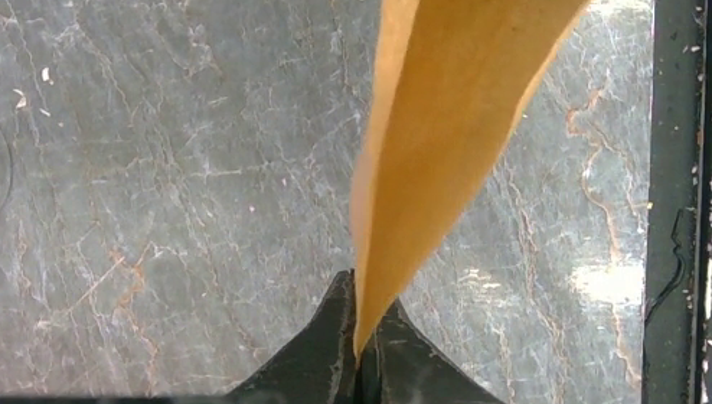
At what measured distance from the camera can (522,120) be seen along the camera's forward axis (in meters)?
0.326

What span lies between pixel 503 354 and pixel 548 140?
12.0 cm

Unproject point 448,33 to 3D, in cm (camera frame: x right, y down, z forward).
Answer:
(1.3, -2.4, 9.0)

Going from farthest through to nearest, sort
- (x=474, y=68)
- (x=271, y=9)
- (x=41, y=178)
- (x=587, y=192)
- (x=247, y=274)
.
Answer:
(x=41, y=178) > (x=247, y=274) > (x=271, y=9) > (x=587, y=192) > (x=474, y=68)

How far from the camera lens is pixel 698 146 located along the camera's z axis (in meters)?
0.311

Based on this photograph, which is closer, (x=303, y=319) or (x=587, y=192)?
(x=587, y=192)

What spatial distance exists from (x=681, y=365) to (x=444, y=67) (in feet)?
0.999

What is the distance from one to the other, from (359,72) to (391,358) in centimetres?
27.1

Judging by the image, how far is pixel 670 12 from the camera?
30.6 cm

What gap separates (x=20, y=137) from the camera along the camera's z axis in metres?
0.397

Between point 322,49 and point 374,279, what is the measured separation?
263mm

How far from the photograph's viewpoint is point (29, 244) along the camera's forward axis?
0.406 metres

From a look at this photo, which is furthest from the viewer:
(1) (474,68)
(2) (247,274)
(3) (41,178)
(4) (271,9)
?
(3) (41,178)

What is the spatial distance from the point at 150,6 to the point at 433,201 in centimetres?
31.7

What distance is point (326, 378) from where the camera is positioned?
81 millimetres

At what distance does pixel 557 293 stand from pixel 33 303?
0.329 meters

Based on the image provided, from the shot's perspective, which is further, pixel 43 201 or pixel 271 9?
pixel 43 201

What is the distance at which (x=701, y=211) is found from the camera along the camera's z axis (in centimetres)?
31.5

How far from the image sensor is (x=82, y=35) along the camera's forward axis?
0.378 meters

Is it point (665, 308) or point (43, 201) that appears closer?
point (665, 308)

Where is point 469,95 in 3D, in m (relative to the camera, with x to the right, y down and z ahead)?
(0.017, -0.016, 0.094)

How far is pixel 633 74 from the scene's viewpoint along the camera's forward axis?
0.311m

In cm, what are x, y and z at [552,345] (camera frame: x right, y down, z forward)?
(10.8, 7.9, 33.8)
